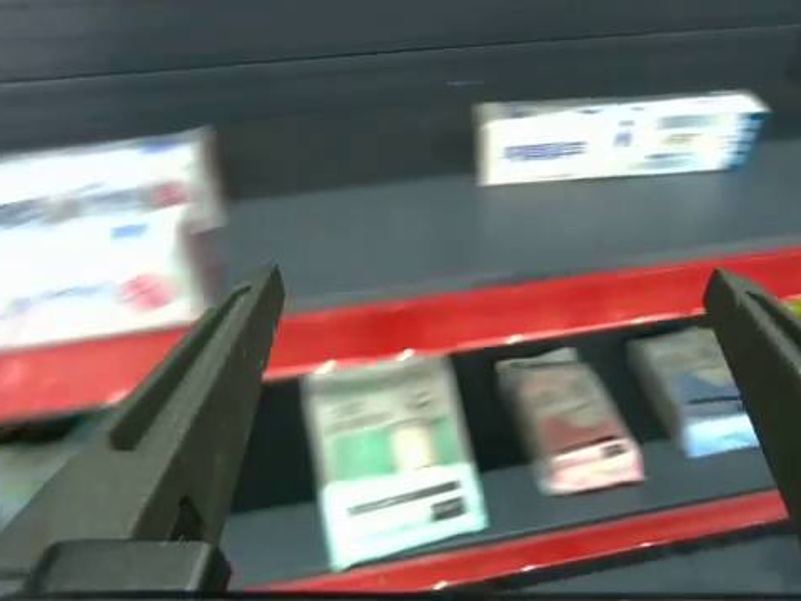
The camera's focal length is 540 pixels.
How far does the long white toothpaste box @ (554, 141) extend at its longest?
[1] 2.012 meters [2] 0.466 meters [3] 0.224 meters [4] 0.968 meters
[3] 0.224 meters
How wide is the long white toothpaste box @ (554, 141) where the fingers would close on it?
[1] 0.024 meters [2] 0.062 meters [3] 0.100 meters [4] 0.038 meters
[2] 0.062 meters
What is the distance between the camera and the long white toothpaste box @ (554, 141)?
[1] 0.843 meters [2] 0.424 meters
[2] 0.424 meters
